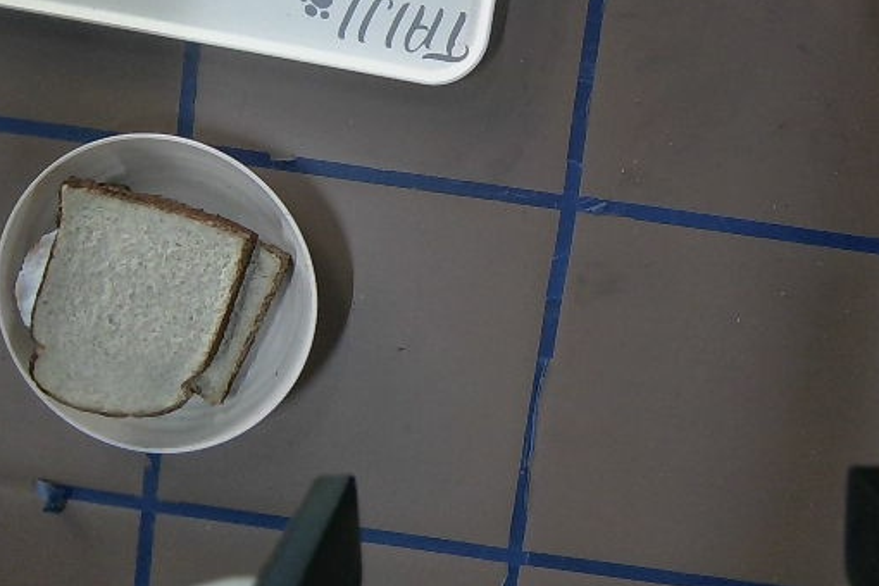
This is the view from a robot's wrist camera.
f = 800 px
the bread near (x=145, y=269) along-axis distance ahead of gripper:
31.7 centimeters
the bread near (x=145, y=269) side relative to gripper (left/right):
left
